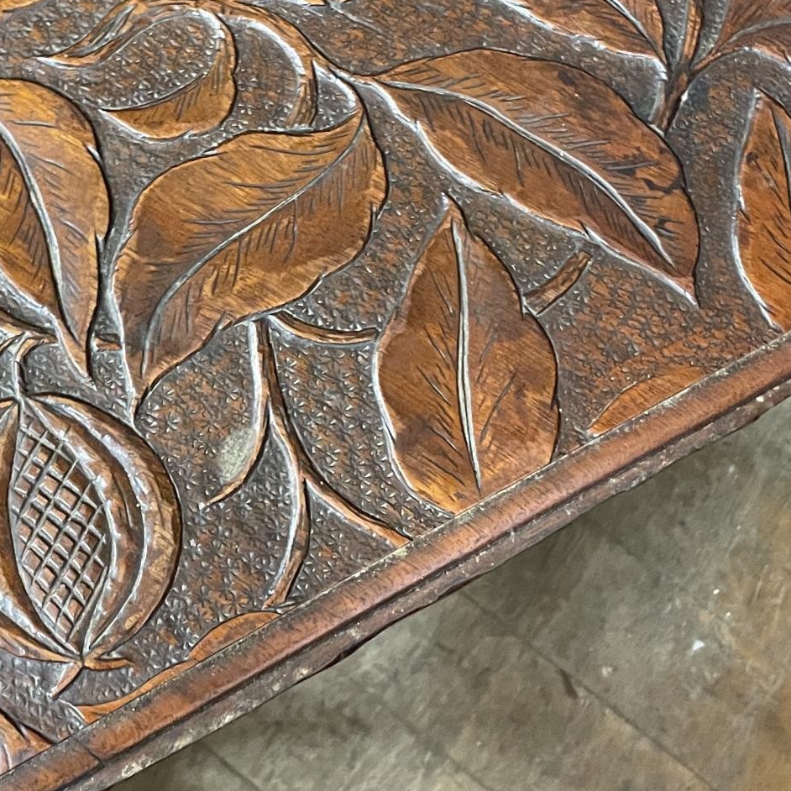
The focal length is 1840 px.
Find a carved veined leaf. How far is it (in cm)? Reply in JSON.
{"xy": [556, 152], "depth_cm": 50.1}
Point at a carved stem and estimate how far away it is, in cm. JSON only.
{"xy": [688, 9], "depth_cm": 51.8}
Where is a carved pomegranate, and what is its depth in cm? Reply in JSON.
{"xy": [49, 527], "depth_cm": 45.9}
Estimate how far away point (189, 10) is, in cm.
51.1
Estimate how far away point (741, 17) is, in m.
0.518
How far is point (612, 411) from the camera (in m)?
0.481
